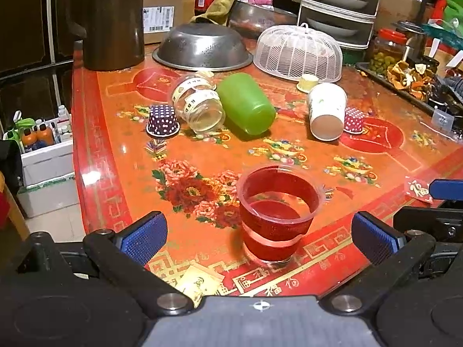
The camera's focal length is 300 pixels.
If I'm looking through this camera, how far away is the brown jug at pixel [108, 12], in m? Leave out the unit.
0.511
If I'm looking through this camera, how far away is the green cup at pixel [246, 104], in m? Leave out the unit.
0.404
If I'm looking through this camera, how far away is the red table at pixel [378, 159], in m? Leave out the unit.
0.434
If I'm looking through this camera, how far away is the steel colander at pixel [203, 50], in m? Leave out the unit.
0.619
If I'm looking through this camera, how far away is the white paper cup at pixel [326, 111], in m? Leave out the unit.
0.420
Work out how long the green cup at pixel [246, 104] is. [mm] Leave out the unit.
99
